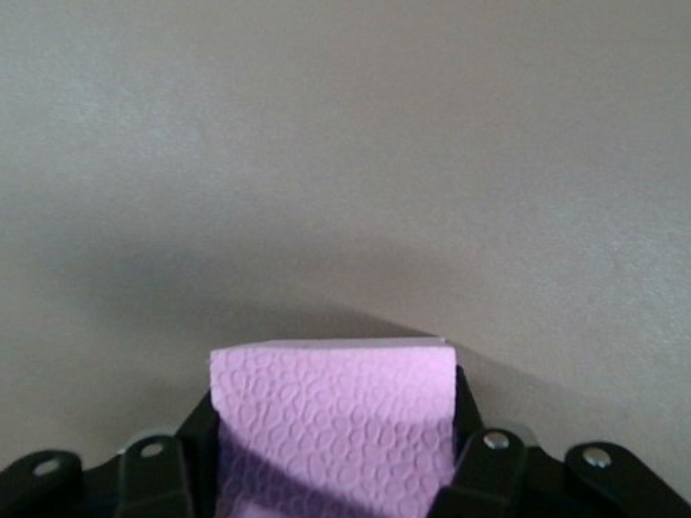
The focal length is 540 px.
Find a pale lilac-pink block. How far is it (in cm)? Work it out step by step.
Location: (337, 427)
Edge pixels: (220, 431), (452, 431)
Apparent span = 452 − 220 = 232 px
Actual span ≈ 5.5 cm
Distance = focal length × actual span ÷ apparent span = 540 × 5.5 ÷ 232 = 12.8 cm
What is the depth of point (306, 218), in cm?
19.9
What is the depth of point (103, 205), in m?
0.21
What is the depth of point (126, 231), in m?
0.21
